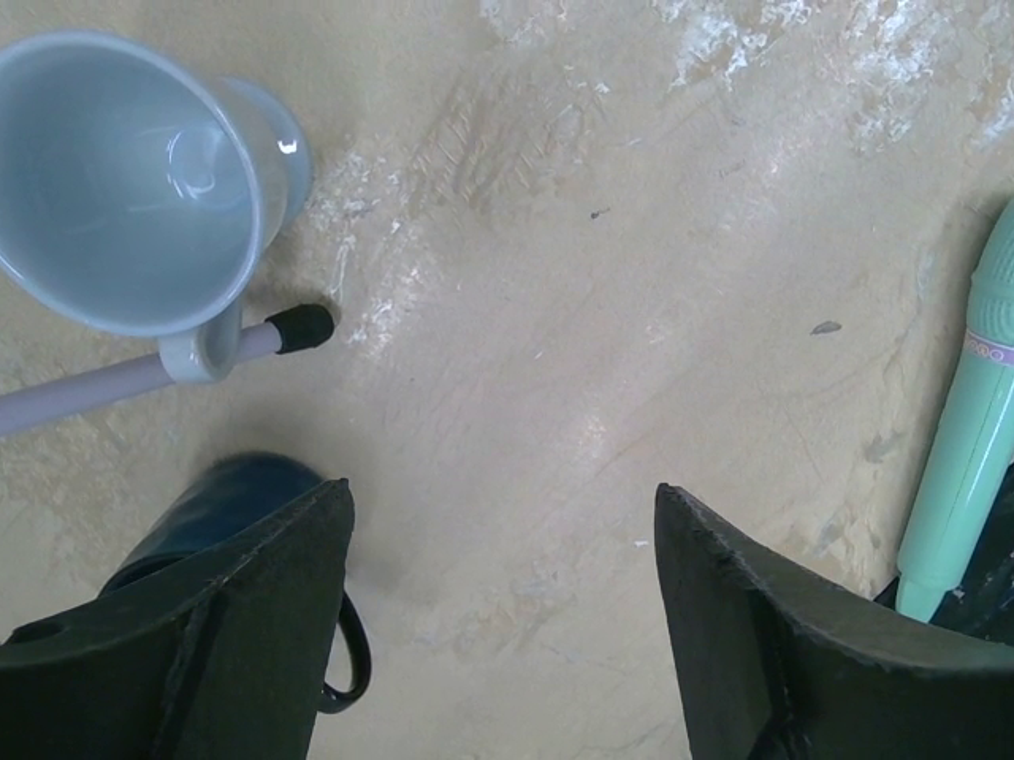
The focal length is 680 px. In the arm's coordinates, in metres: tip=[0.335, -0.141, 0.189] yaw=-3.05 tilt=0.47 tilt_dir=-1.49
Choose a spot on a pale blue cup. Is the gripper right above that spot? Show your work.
Pale blue cup: pixel (111, 174)
Going straight down, the gripper lands at: (516, 299)
Gap right in the picture ≈ -0.136 m
Gap up in the picture ≈ 0.058 m
Picture right, in the arm's axes = (cos(yaw), sin(yaw)) = (cos(-3.05), sin(-3.05)) = (-0.996, -0.091)
Picture up, in the arm's axes = (-sin(yaw), cos(yaw)) = (0.091, -0.996)
Move = gap right · picture right + gap up · picture up = -0.136 · (-0.996, -0.091) + 0.058 · (0.091, -0.996) = (0.141, -0.045) m
Target = tip + move = (0.335, -0.141) + (0.141, -0.045) = (0.476, -0.186) m
Length of the move = √(0.141² + (-0.045)²) = 0.148 m
Lined up (within 0.02 m)? 0.148 ≥ 0.02, so no
